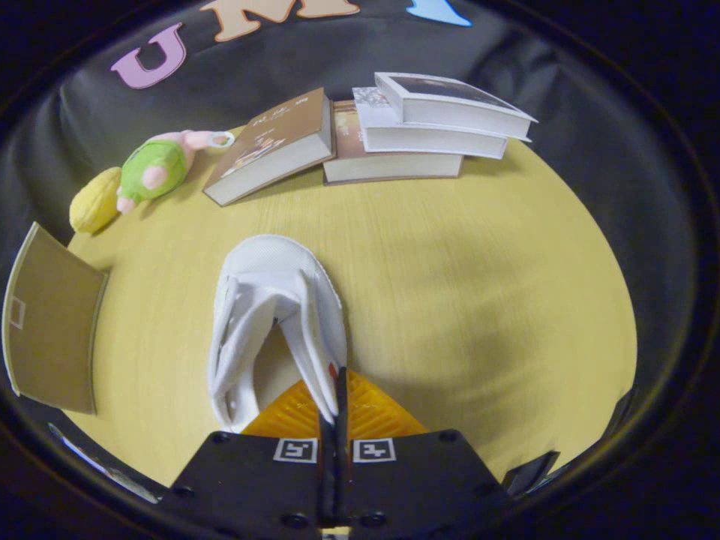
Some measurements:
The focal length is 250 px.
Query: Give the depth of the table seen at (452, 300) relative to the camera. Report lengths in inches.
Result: Roughly 7.6 in
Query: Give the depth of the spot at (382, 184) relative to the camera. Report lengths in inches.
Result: Roughly 10.7 in
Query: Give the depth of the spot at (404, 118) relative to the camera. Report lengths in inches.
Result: Roughly 7.9 in
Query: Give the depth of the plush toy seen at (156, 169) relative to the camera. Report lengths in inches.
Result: Roughly 9.1 in
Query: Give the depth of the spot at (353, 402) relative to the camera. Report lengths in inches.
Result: Roughly 4.2 in
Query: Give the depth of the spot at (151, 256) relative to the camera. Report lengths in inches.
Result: Roughly 9.7 in
